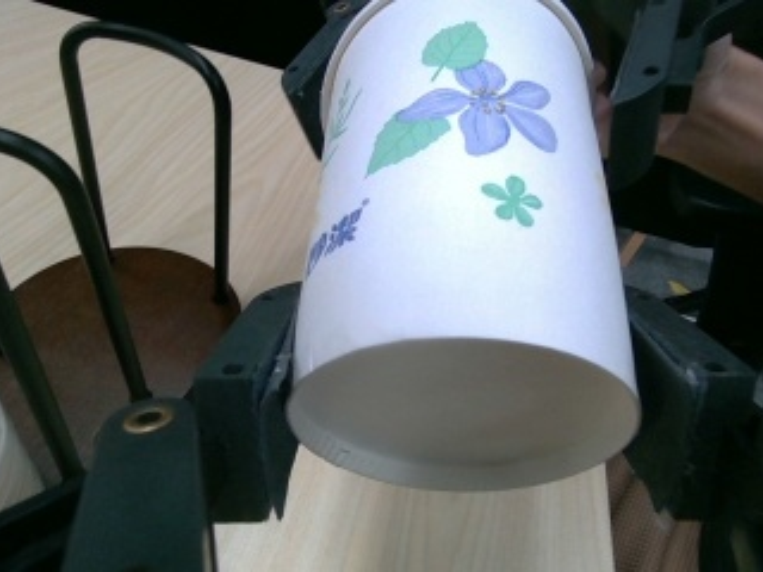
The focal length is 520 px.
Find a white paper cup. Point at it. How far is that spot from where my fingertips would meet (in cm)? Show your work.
Where the fingertips would meet: pixel (445, 320), depth: about 11.4 cm
White paper cup: pixel (466, 387), depth: about 6.4 cm
Forward = object depth - fingertip depth = 6.4 - 11.4 = -5.0 cm
Right of the fingertips: about -0.2 cm
Down from the fingertips: about 0.5 cm
Total distance = sqrt(forward^2 + right^2 + down^2) = sqrt((-5.0)^2 + (-0.2)^2 + 0.5^2) = 5.0 cm
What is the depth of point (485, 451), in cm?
8.0
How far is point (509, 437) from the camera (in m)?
0.08
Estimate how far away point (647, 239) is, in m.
1.64
